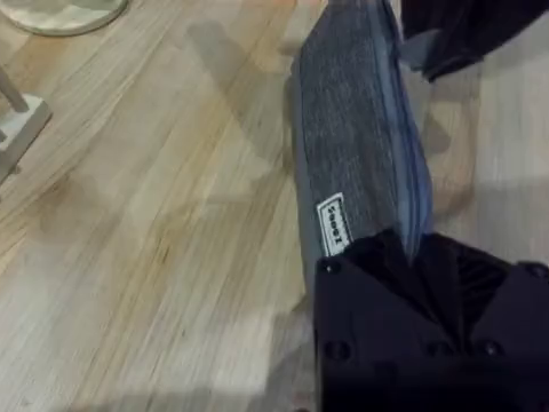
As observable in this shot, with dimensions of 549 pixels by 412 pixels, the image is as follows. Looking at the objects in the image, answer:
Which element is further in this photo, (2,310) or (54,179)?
(54,179)

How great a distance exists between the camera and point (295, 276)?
26.5cm

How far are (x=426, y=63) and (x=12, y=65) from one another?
30.2 cm

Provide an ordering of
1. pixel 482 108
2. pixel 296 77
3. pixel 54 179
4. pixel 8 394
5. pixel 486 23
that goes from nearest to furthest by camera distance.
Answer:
pixel 486 23 → pixel 8 394 → pixel 54 179 → pixel 296 77 → pixel 482 108

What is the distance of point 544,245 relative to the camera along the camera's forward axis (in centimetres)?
28.8

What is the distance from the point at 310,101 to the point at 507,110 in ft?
0.634

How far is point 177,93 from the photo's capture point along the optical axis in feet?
1.080

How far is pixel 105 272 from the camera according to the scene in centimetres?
25.8

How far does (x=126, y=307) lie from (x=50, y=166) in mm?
114

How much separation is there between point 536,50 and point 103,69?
1.297 ft

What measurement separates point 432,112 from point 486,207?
3.66 inches

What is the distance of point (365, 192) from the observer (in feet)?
0.720

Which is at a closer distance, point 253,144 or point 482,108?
point 253,144

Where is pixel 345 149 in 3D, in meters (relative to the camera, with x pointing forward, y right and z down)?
(0.233, 0.041, -0.032)

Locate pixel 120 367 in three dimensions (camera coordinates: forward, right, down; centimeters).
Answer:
(23.4, -8.3, 8.8)

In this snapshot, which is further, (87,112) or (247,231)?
(87,112)

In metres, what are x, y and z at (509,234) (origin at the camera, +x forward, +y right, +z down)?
(0.290, 0.171, 0.020)

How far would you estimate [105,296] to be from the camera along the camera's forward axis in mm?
252

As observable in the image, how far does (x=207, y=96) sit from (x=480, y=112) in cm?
22.9

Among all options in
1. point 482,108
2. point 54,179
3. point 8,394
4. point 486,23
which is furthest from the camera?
point 482,108

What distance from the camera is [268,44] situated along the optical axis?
36.3cm

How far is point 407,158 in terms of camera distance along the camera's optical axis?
203 millimetres

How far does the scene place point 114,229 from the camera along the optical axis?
0.893 feet
